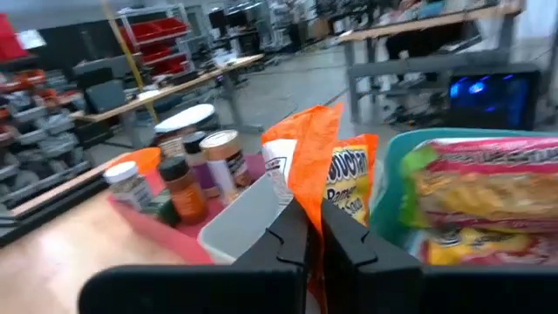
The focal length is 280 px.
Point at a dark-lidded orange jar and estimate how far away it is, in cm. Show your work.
Position in the image: (177, 174)
Edge pixels: (169, 157), (198, 222)
Size in pixels = √((198 − 169)² + (222 − 157)²) = 71 px
True size ≈ 11.1 cm
Depth = focal length × true size / size in pixels = 280 × 11.1 / 71 = 43.8 cm
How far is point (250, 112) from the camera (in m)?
3.84
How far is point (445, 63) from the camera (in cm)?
205.7
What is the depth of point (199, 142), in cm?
46.0
